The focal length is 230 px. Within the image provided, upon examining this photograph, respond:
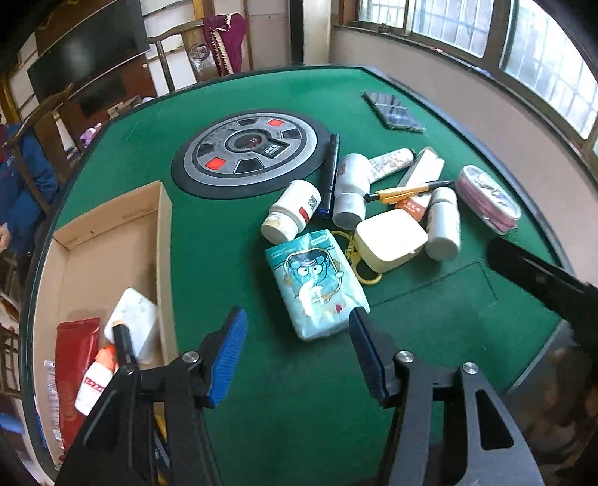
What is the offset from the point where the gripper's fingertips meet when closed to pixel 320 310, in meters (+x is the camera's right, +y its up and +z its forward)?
(0.015, -0.005, 0.021)

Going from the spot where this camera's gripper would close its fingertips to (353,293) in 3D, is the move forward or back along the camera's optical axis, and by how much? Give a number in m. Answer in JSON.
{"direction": "forward", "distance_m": 0.028}

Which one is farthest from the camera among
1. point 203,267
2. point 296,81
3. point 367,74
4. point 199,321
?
point 367,74

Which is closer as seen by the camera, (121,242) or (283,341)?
(283,341)

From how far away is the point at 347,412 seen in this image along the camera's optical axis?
132 mm

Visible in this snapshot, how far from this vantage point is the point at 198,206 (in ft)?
0.77

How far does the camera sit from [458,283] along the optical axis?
17.9 centimetres

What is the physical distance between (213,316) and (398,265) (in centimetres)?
15.9

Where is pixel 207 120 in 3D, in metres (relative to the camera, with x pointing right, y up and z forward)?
(-0.164, 0.238, 0.346)

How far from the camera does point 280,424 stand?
12.8cm

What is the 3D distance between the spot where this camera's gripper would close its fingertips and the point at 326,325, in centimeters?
2.9

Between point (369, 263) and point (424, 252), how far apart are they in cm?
6.6

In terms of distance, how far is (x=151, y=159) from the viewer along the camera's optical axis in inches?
11.59

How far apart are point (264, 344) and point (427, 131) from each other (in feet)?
1.37

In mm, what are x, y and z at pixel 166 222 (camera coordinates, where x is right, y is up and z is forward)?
(-131, 29, 200)

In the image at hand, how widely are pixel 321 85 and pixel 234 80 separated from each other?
254 mm

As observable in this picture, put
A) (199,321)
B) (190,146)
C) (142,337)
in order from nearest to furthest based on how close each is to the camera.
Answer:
(142,337), (199,321), (190,146)

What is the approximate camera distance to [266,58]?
4.910 ft

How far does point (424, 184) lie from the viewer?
0.21 m

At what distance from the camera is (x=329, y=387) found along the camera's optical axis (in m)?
0.14

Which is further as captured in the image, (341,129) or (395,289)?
(341,129)

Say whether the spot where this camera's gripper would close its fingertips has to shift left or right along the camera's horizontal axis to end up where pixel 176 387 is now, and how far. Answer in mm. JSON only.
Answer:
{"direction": "left", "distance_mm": 39}

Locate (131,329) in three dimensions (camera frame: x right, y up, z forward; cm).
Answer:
(-12.8, -6.0, 13.5)

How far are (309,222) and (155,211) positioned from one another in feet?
0.58

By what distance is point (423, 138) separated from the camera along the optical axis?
30.8 centimetres

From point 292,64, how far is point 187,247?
1972 millimetres
